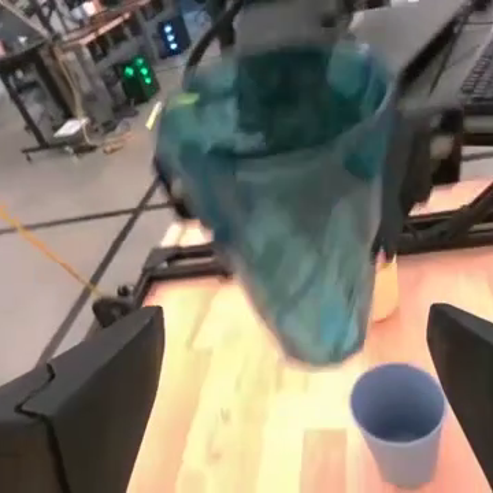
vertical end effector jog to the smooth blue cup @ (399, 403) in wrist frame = 230 millimetres down
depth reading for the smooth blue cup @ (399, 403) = 427 millimetres
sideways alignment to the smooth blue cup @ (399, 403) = 126 millimetres to the right
